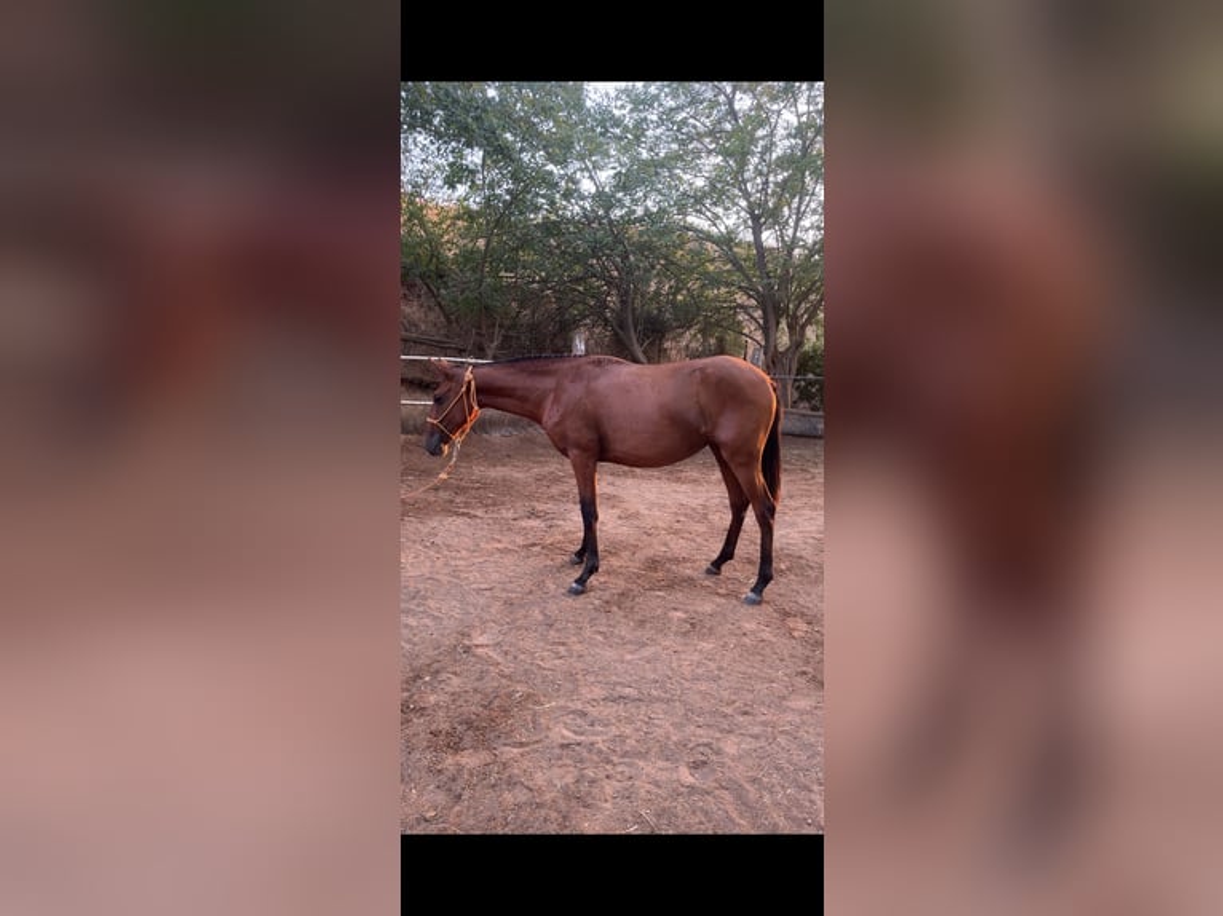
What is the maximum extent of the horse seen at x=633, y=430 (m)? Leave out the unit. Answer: 2.08
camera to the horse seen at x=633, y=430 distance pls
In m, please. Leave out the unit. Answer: 3.95
